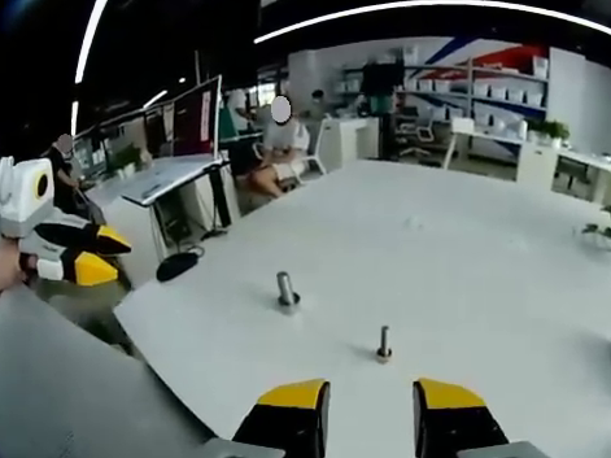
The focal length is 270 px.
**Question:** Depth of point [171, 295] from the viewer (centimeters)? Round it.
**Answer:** 51 centimetres

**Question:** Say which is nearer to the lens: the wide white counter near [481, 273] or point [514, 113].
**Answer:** the wide white counter near [481, 273]

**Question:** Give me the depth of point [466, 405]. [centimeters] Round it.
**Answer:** 6 centimetres

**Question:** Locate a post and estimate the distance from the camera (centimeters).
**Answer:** [287, 291], 41 centimetres

